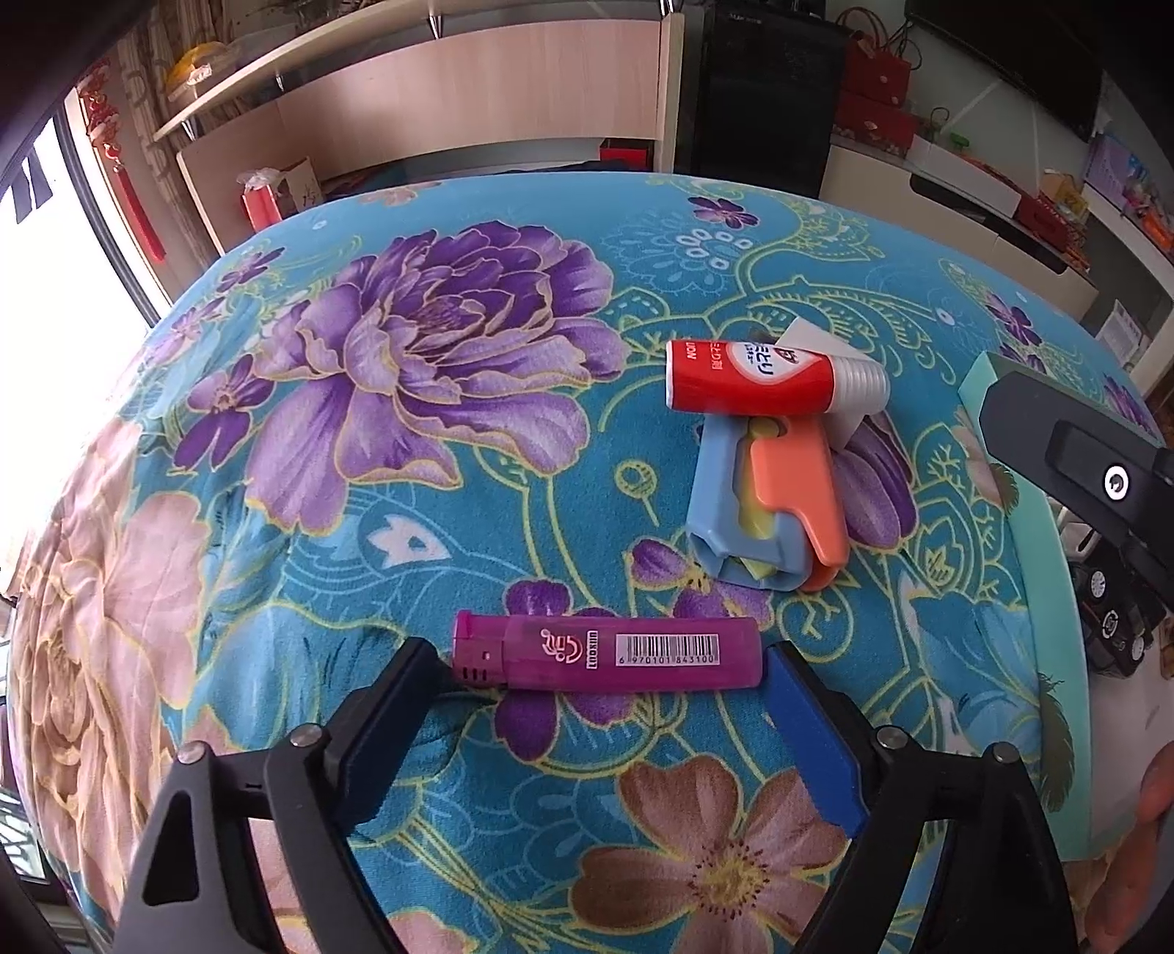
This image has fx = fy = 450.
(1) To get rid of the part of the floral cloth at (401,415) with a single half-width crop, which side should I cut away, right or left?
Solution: left
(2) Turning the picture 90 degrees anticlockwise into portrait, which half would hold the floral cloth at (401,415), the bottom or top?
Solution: bottom
